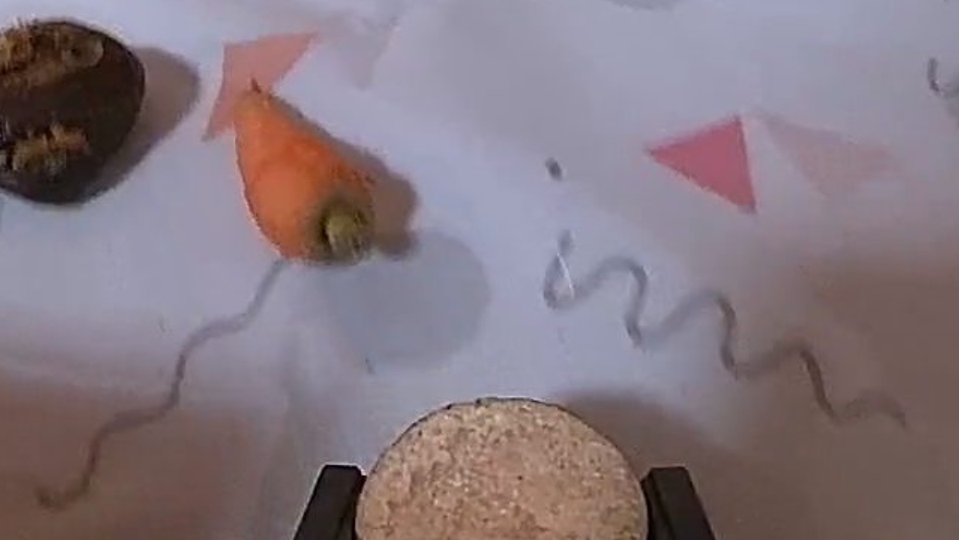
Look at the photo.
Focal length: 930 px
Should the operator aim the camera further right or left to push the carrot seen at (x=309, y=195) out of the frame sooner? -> right
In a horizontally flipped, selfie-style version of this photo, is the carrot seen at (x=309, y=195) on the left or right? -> right
